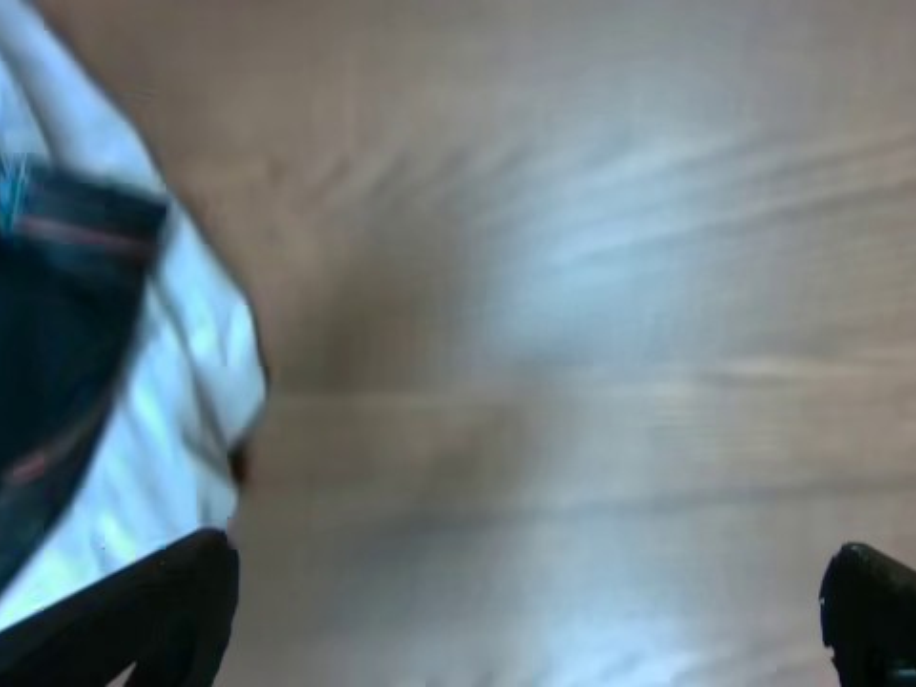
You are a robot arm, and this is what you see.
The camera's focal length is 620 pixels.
(1) Is the dark fabric at pixel (39, 237) on the left or right of the gripper as seen in the photo?
[A] left
[B] right
Solution: A
(2) How far should I advance the hand so its fingertips are level with the dark fabric at pixel (39, 237)?
[A] 13.4 cm
[B] 6.3 cm
Solution: A
